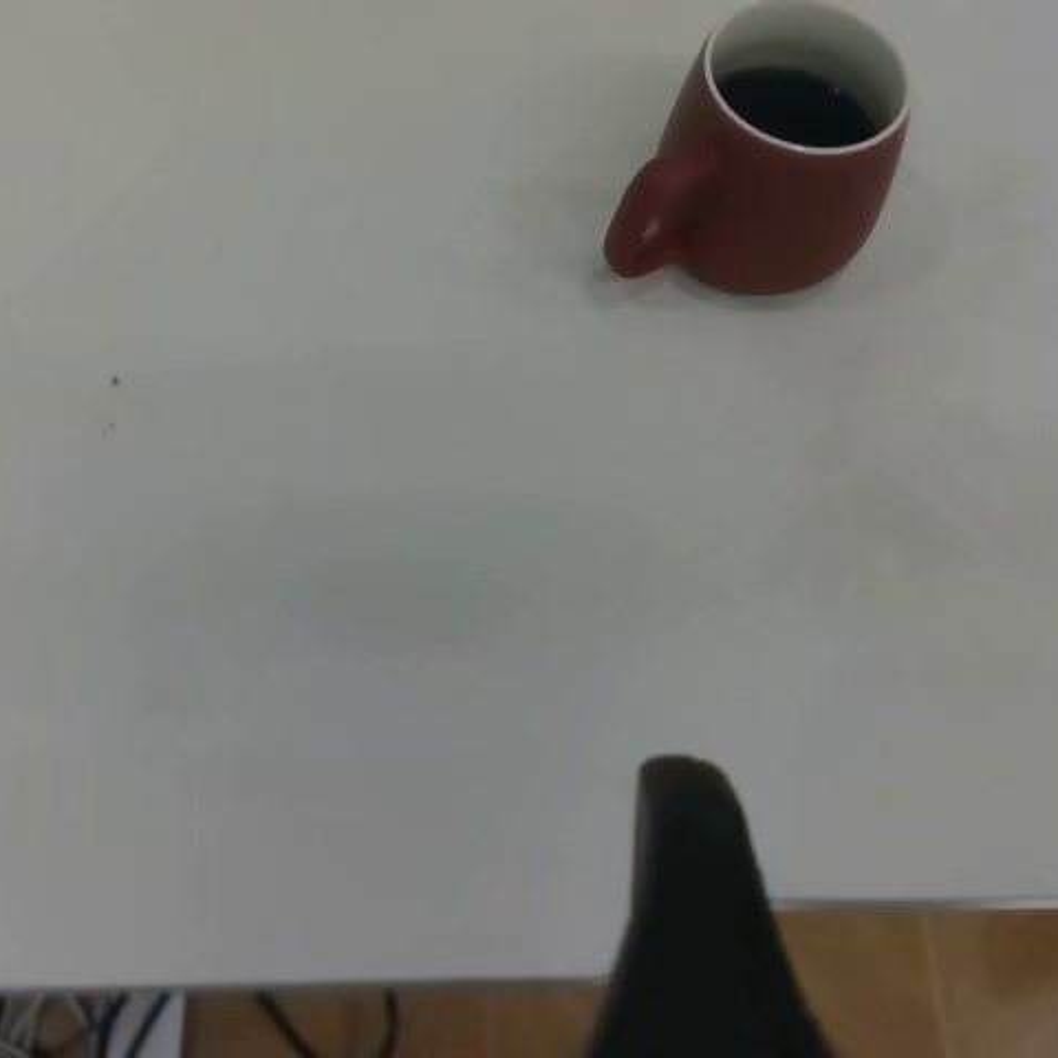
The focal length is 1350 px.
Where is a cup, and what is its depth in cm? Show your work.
Location: (770, 166)
Endpoints: (672, 111), (876, 220)
Size in pixels = √((876 - 672)² + (220 - 111)²) = 231 px
Actual size ≈ 9.2 cm
Depth = focal length · actual size / size in pixels = 1350 · 9.2 / 231 = 53.8 cm
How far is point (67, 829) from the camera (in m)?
0.463
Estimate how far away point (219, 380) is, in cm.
54.2
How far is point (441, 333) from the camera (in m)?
0.555
